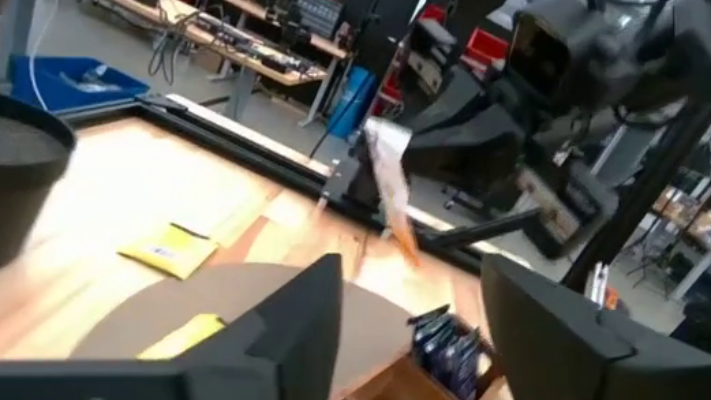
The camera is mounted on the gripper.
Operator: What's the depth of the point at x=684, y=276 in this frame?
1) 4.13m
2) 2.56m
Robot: 1
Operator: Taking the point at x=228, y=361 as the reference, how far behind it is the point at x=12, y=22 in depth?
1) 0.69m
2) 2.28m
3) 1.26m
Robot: 2
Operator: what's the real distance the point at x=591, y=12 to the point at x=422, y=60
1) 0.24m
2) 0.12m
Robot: 2
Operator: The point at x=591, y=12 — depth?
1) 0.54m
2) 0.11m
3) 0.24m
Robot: 3
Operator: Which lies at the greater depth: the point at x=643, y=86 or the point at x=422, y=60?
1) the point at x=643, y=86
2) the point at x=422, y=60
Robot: 2
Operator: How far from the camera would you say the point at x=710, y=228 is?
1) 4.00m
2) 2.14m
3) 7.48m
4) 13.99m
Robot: 1
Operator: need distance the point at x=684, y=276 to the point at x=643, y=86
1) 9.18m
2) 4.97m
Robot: 2
